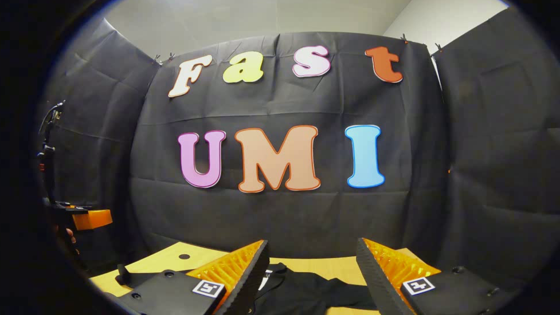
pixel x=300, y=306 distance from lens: 32.8 cm.
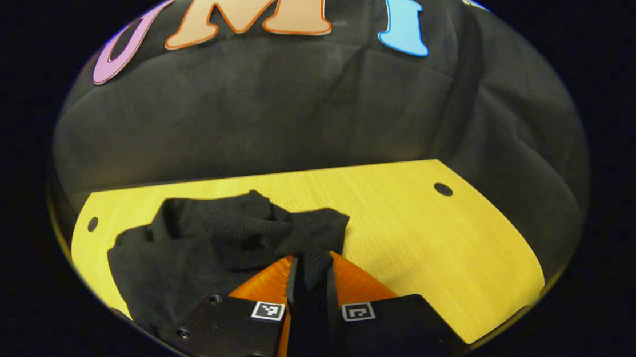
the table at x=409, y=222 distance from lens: 28.4 cm.
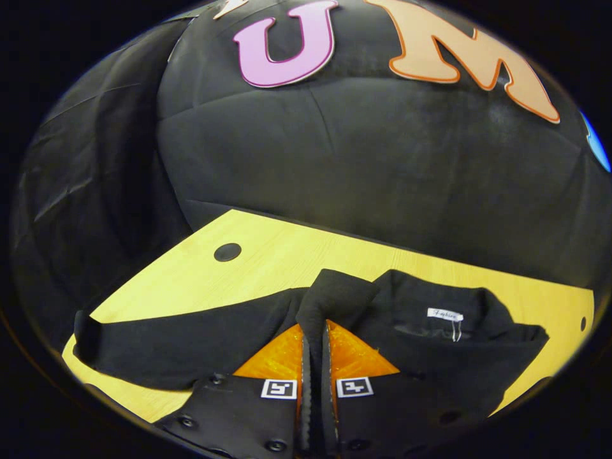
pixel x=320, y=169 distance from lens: 40.4 cm.
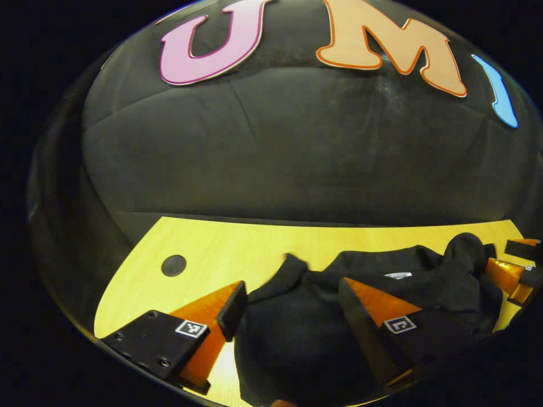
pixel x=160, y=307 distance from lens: 17.4 cm.
